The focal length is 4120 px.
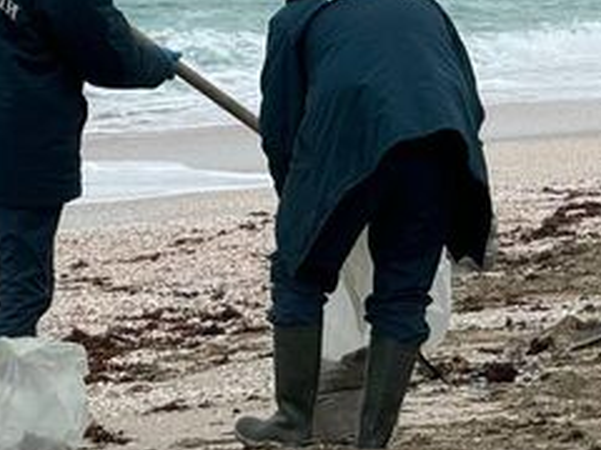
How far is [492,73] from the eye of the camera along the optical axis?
37.6m

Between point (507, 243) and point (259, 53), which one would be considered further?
point (259, 53)

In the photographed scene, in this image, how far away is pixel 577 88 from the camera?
3543cm

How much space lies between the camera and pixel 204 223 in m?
22.2

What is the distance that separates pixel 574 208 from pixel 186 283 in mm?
3214

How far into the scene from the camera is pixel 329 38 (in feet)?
35.6

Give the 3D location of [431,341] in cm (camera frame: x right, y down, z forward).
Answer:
(41, 36, 1287)

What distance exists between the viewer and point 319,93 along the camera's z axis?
35.3 ft

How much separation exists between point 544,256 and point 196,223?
4502mm

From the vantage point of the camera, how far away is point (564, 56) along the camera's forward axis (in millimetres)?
40048

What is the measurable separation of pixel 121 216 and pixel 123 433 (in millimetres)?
10709

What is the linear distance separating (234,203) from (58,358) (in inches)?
596

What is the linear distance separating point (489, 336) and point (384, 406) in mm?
3546

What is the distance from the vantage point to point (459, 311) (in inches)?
620

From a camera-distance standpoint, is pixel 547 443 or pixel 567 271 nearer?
pixel 547 443

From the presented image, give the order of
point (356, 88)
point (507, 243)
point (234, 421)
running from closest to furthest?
1. point (356, 88)
2. point (234, 421)
3. point (507, 243)

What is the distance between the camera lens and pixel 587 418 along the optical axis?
458 inches

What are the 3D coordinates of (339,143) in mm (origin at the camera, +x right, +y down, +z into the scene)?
(100, -211, 10684)

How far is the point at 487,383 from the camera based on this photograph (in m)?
13.0

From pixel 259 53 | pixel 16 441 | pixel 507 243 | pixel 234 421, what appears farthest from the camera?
pixel 259 53

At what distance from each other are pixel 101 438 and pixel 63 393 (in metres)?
3.98

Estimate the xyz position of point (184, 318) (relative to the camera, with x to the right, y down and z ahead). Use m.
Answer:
(-0.48, 0.39, 16.97)

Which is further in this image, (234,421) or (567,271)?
(567,271)
